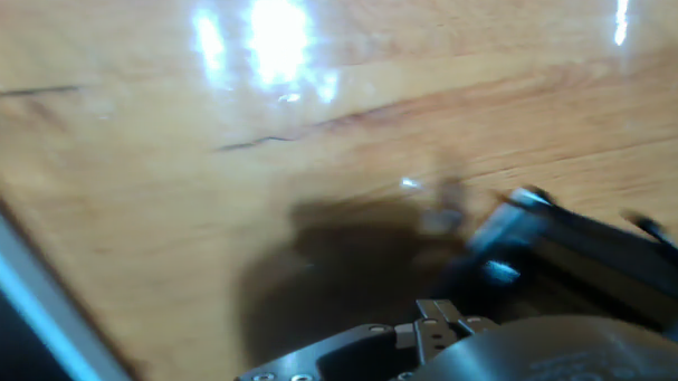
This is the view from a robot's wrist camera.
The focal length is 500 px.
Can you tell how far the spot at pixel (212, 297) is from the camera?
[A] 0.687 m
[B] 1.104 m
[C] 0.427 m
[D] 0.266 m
[C]

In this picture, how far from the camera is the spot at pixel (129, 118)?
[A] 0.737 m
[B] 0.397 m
[B]

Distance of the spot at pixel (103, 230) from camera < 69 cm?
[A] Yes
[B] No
[A]

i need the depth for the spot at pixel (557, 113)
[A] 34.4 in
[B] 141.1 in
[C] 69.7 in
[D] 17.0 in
[D]

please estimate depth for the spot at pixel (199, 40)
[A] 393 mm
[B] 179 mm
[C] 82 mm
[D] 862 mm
[A]

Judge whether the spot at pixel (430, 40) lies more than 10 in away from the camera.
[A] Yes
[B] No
[A]

